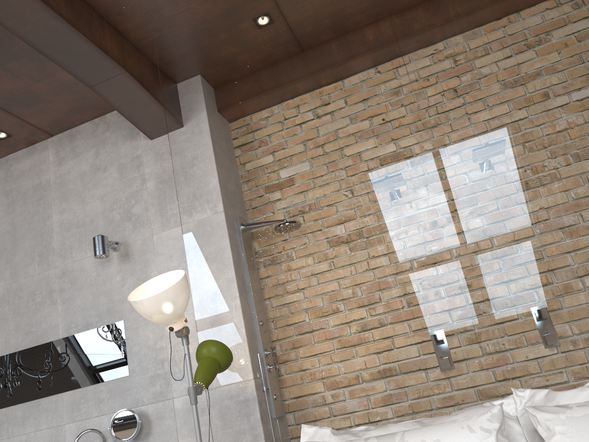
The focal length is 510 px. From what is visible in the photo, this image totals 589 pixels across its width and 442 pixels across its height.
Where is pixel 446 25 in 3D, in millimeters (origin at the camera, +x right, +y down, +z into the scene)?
(783, -1008, 2624)

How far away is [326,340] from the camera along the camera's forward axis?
2422 mm

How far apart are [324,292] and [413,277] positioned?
17.1 inches

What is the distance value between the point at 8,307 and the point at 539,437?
12.3 ft

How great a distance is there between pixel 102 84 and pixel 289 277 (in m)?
1.83

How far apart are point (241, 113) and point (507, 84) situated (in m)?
1.40

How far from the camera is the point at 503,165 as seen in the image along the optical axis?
2355 millimetres

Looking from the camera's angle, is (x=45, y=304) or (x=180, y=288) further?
(x=45, y=304)

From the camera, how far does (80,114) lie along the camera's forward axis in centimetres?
402

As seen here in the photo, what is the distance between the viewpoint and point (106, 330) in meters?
3.58

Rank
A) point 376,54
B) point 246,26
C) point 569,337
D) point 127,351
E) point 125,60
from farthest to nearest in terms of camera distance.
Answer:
point 127,351, point 125,60, point 246,26, point 376,54, point 569,337

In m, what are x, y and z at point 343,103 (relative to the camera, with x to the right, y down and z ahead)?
(0.26, -0.62, 2.70)

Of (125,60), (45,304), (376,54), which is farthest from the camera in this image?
(45,304)

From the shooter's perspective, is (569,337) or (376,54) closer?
(569,337)

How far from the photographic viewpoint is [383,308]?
7.78 feet

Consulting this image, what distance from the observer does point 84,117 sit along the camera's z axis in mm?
4077

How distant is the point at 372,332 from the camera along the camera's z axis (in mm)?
2361

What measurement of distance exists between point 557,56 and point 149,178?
108 inches

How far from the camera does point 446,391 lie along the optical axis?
2196 mm

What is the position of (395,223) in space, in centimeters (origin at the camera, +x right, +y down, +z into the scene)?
(49, 1, 245)

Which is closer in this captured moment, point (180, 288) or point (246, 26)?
point (180, 288)

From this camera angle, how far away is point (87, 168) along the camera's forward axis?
4.02 metres

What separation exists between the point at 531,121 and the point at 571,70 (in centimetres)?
30
